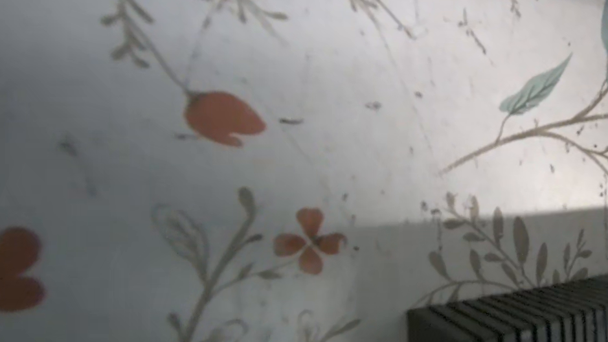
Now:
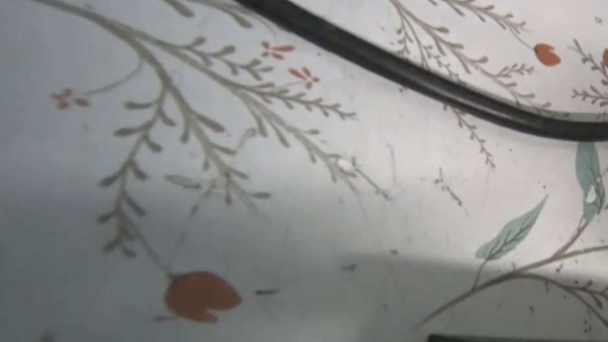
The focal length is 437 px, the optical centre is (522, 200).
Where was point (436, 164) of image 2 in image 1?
[460, 5]
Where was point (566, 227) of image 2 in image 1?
[589, 90]
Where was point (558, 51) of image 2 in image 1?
out of view
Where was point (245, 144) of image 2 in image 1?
out of view
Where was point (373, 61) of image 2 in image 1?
out of view
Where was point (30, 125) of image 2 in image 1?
out of view
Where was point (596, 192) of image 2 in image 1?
out of view
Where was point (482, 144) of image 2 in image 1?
out of view
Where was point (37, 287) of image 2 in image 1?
[46, 88]
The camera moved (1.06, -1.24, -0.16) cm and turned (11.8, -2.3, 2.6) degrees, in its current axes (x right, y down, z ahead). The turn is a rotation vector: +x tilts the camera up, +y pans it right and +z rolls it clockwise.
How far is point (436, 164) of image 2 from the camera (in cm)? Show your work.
In image 1: (460, 5)
Lens distortion: small, but non-square pixels can throw off triangulation
Estimated depth ≈ 11.7 cm
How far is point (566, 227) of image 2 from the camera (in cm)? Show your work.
In image 1: (589, 90)
Lens distortion: small, but non-square pixels can throw off triangulation
Estimated depth ≈ 13.4 cm
